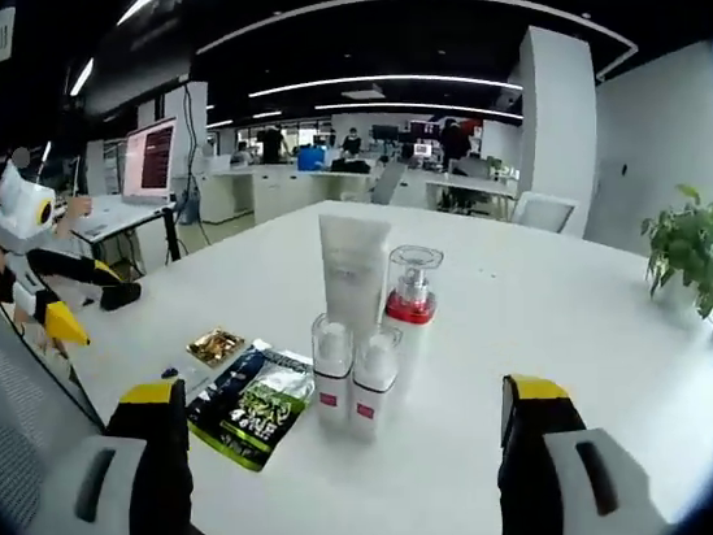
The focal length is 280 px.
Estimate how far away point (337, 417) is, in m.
0.215
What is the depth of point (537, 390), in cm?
7.4
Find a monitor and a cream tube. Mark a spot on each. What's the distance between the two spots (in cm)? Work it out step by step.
Monitor: pixel (147, 182), depth ≈ 63.4 cm
Cream tube: pixel (355, 252), depth ≈ 21.7 cm
Difference in the image plane ≈ 63.0 cm
Depth difference = 63.4 − 21.7 = 41.7 cm
Distance = √(difference in the image plane² + depth difference²) = √(63.0² + 41.7²) = 75.6 cm
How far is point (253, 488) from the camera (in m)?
0.163
